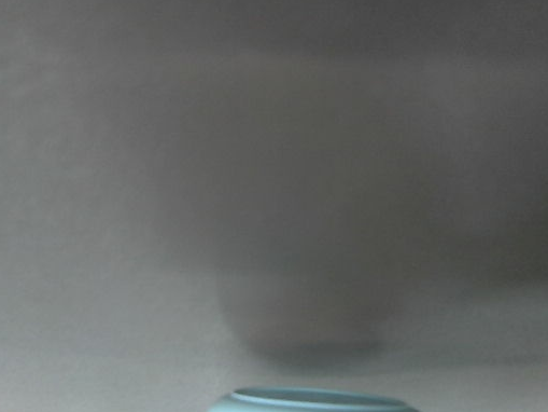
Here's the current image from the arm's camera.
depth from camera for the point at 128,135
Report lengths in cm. about 6.2 cm
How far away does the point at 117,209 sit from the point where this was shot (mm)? about 76 mm
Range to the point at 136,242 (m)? about 0.084 m
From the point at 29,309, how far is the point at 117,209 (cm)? about 5.5 cm
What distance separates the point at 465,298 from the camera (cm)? about 10.4 cm
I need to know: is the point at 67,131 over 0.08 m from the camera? no
